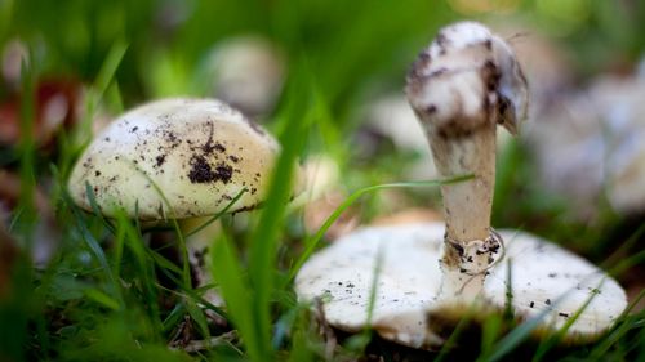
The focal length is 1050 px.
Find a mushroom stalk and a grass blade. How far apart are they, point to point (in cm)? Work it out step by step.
Mushroom stalk: pixel (466, 138), depth ≈ 28.1 cm
Grass blade: pixel (235, 294), depth ≈ 26.2 cm
Difference in the image plane ≈ 7.2 cm
Depth difference = 28.1 - 26.2 = 1.9 cm
Straight-line distance = sqrt(difference in the image plane^2 + depth difference^2) = sqrt(7.2^2 + 1.9^2) = 7.4 cm
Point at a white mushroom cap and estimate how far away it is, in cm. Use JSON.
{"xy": [425, 277], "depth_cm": 34.2}
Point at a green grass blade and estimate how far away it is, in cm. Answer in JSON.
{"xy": [277, 208], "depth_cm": 26.3}
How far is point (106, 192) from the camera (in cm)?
30.9
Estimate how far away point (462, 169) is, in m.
0.288
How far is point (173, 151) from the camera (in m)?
0.312
